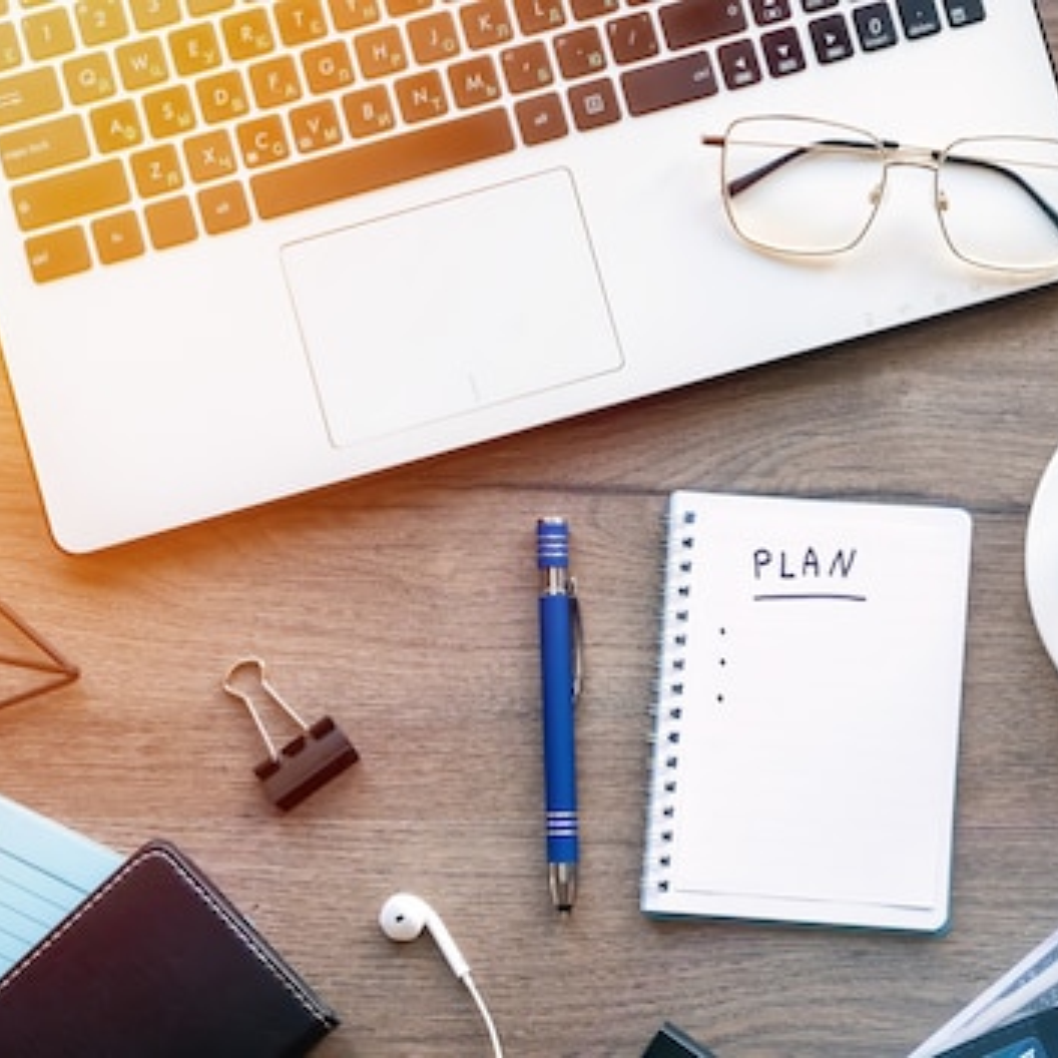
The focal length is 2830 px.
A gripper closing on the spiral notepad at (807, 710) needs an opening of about 10.7 cm.
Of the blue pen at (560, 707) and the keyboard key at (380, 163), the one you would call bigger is the blue pen.
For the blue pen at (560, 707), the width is 1.2 cm.
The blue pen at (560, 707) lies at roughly 99.4 cm from the camera.
